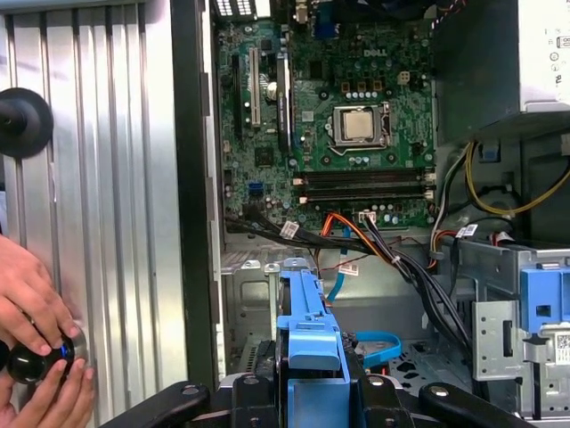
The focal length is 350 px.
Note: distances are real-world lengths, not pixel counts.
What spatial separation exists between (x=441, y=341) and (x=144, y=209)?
0.38 m

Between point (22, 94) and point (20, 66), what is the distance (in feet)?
0.12

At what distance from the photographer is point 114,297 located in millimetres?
431

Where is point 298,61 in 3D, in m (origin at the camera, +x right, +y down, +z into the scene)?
(0.017, -0.180, 0.404)

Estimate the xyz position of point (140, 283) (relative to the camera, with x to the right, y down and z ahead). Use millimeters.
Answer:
(-175, 78, 429)

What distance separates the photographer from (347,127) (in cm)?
40.0

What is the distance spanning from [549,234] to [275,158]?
0.31 m

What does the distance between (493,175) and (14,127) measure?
56.5 cm

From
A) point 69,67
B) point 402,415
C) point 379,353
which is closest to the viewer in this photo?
point 402,415

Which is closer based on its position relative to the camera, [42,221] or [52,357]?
[52,357]

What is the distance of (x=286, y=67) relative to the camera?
1.103 feet

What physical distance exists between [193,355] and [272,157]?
231 millimetres

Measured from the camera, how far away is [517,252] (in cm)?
26.6

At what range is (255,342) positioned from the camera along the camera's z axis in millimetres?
419

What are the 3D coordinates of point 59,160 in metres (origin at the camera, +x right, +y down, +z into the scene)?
(-0.274, -0.072, 0.426)

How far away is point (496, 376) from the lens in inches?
10.49

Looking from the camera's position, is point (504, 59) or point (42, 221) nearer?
point (504, 59)

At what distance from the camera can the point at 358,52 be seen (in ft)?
1.32

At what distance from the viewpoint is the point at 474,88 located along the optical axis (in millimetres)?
328

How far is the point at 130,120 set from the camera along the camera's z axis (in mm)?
424

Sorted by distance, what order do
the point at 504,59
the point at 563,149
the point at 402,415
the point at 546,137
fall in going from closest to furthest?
the point at 402,415
the point at 504,59
the point at 563,149
the point at 546,137

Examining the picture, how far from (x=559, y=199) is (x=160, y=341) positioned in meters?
0.47

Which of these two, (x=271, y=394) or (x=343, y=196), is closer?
(x=271, y=394)
